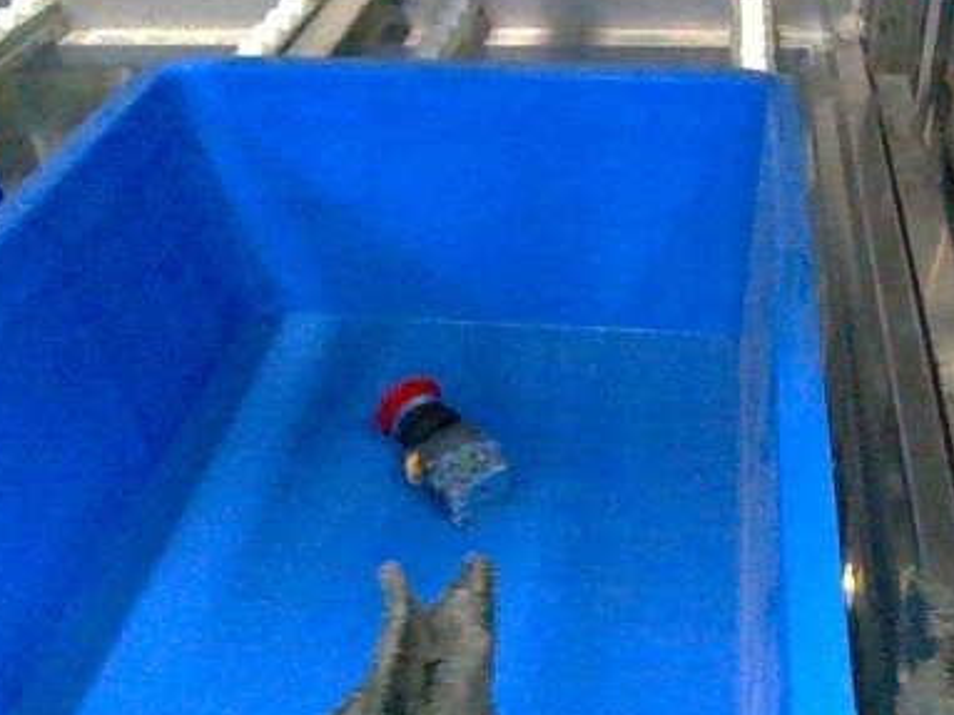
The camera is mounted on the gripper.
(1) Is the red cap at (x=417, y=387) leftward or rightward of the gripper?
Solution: left
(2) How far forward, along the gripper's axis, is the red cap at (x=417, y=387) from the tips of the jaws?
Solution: about 37.4 centimeters
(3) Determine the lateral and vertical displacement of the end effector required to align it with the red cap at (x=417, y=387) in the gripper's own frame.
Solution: left by 11.7 centimeters / down by 19.8 centimeters
